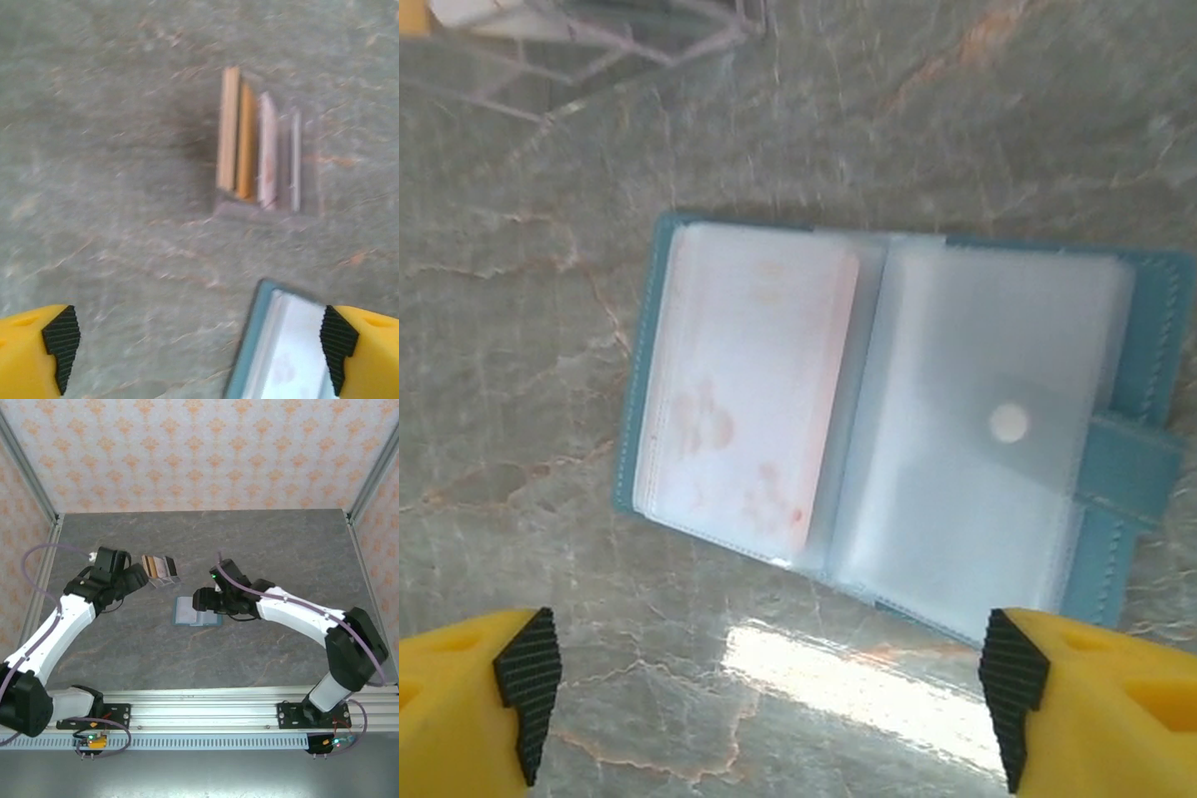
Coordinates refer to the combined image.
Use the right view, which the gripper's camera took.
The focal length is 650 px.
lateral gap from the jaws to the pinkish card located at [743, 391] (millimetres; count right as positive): -7
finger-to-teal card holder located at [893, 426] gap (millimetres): 92
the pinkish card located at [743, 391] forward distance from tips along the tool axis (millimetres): 106
